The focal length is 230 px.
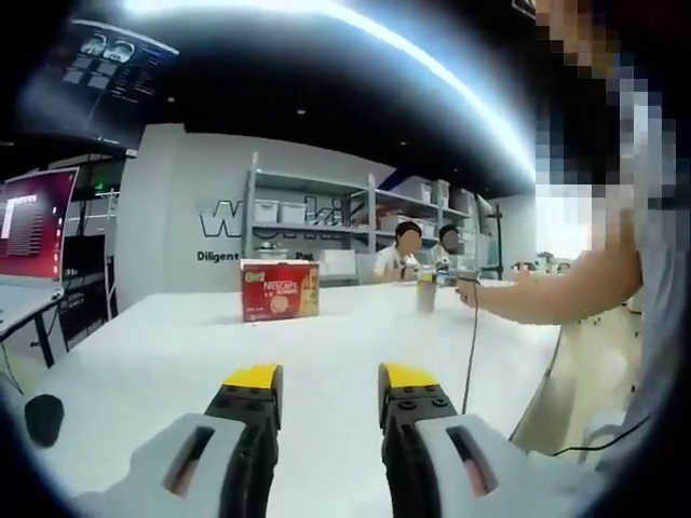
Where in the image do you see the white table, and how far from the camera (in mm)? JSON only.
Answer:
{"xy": [162, 367], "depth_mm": 284}

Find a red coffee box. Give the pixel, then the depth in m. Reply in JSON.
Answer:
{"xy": [280, 291], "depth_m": 0.659}

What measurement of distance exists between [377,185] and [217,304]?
11.118 ft

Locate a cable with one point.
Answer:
(473,340)

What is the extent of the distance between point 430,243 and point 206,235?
3.362 m

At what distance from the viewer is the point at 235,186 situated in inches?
99.69

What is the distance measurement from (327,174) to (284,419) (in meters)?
3.289

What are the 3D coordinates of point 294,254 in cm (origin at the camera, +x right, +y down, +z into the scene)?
(-58.2, -9.7, 295.1)

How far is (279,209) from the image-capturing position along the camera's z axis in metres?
2.367

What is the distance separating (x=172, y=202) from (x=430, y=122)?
3377mm

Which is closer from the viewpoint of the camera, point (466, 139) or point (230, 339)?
point (230, 339)

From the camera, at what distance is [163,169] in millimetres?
1864

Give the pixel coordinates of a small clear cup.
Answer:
[427, 294]

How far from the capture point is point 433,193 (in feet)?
11.955

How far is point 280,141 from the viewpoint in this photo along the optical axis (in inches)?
109.08

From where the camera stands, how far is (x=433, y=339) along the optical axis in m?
0.494

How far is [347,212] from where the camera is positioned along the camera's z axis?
3288 mm

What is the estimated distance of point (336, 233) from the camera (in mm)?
3253

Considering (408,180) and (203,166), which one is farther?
(408,180)

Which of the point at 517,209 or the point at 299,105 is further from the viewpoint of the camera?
the point at 517,209

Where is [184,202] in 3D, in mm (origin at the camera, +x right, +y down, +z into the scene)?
(-1835, -703, 2197)
